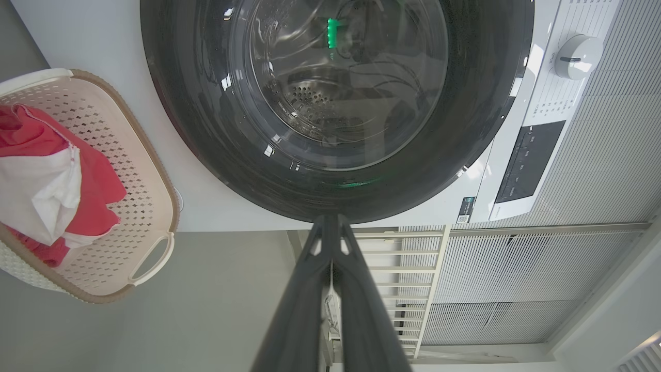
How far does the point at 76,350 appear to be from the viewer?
0.415m

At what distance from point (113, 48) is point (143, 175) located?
0.625ft

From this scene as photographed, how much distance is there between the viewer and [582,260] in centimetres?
156.6

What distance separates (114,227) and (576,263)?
234.6 centimetres

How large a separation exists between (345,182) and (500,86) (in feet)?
0.816

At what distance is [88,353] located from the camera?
437 millimetres

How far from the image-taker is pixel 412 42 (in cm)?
33.8

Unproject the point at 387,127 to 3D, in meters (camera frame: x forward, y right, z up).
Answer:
(0.408, 0.092, 0.086)

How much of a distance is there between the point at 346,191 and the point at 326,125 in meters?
0.116

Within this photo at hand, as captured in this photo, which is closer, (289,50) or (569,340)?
(289,50)

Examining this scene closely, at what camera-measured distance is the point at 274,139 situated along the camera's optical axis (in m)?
0.429

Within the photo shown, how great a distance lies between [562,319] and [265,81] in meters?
2.725

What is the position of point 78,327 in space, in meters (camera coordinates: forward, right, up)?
(0.424, -0.449, -0.261)

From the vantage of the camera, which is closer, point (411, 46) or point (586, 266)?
point (411, 46)

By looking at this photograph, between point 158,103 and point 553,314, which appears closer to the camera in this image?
point 158,103

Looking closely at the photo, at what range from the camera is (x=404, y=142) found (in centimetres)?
39.7

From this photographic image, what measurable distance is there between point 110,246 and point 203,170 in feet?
0.639

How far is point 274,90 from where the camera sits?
40.3 centimetres

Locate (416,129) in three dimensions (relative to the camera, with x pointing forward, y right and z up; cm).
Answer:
(38.3, 13.2, 7.8)

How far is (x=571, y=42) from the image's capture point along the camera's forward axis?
0.292 metres

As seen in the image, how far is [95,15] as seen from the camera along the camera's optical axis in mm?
315
